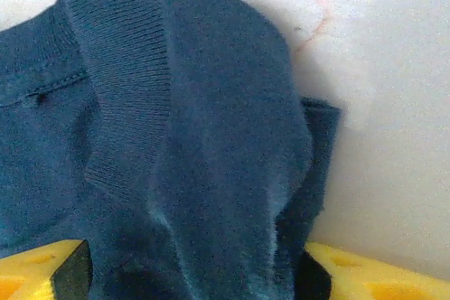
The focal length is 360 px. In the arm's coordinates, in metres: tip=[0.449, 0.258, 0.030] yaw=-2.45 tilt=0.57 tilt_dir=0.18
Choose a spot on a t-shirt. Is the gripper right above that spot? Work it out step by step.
T-shirt: at (206, 186)
Where the gripper would land: (191, 258)
Gap right in the picture ≈ 0.012 m
Gap up in the picture ≈ 0.027 m
Picture right, in the arm's axes = (cos(yaw), sin(yaw)) = (cos(-2.45), sin(-2.45)) = (-0.770, -0.638)
Picture up, in the arm's axes = (-sin(yaw), cos(yaw)) = (0.638, -0.770)
Move = gap right · picture right + gap up · picture up = 0.012 · (-0.770, -0.638) + 0.027 · (0.638, -0.770) = (0.008, -0.028) m
Target = tip + move = (0.449, 0.258) + (0.008, -0.028) = (0.457, 0.230) m
Length of the move = √(0.008² + (-0.028)²) = 0.029 m
Lined up (within 0.02 m)? 0.029 ≥ 0.02, so no
